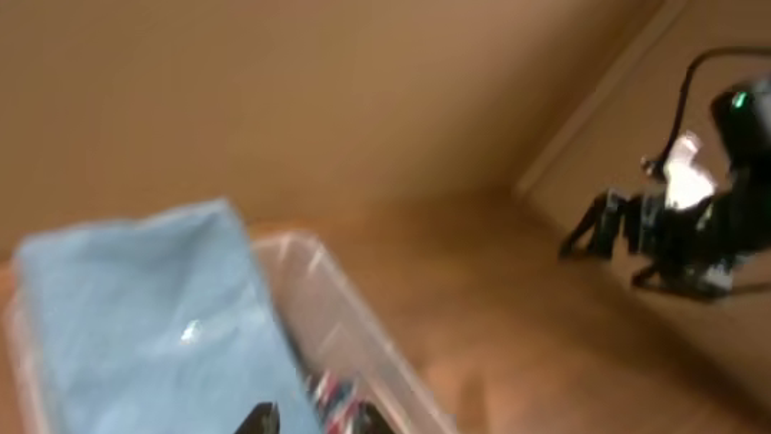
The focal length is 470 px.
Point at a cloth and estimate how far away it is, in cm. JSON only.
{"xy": [164, 347], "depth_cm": 35.4}
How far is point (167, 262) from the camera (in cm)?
36.1
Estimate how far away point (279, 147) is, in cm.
58.7
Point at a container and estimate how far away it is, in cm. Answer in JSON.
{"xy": [342, 342], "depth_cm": 45.6}
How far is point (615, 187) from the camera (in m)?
0.825
